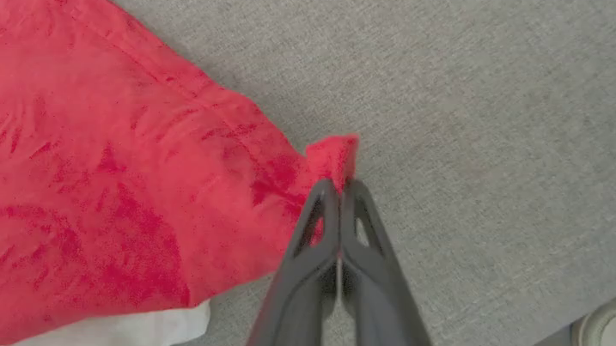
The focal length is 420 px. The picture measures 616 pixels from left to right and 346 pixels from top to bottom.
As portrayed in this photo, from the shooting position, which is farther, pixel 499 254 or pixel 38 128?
pixel 38 128

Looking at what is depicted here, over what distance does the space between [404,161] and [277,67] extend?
0.234ft

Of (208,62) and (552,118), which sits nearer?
(552,118)

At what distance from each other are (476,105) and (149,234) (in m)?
0.143

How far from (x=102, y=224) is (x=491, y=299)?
0.511ft

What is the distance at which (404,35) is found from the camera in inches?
6.99

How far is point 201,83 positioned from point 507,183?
0.137 m

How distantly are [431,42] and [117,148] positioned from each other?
5.55 inches

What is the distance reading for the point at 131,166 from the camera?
0.180 metres

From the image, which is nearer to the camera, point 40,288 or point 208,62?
point 40,288

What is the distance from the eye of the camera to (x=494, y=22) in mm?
168

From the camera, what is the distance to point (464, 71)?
0.170 m

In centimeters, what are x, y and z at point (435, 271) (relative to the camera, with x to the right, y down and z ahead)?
(5.0, 3.9, 16.6)

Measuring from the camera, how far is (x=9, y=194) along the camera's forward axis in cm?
18.7

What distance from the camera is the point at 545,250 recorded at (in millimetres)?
157

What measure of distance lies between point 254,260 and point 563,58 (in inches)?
5.65

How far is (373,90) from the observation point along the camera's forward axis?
0.178 metres

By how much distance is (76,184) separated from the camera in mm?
185

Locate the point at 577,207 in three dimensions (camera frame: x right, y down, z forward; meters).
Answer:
(0.103, 0.013, 0.154)

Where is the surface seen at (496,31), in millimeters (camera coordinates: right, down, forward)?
(79, -59, 168)

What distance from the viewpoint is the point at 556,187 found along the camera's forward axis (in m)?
0.157
